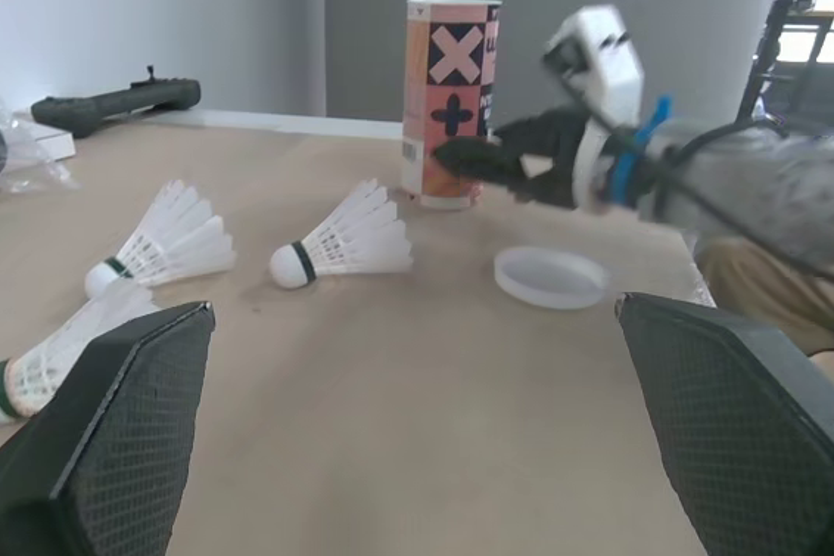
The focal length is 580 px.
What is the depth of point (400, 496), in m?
0.212
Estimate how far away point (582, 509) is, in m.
0.209
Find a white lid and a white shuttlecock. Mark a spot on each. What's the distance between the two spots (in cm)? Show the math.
White lid: at (557, 279), depth ~ 36.4 cm
White shuttlecock: at (360, 241), depth ~ 34.5 cm
Difference in the image plane ~ 12.5 cm
Depth difference = 36.4 - 34.5 = 1.9 cm
Straight-line distance = sqrt(difference in the image plane**2 + depth difference**2) = sqrt(12.5**2 + 1.9**2) = 12.6 cm
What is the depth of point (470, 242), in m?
0.435
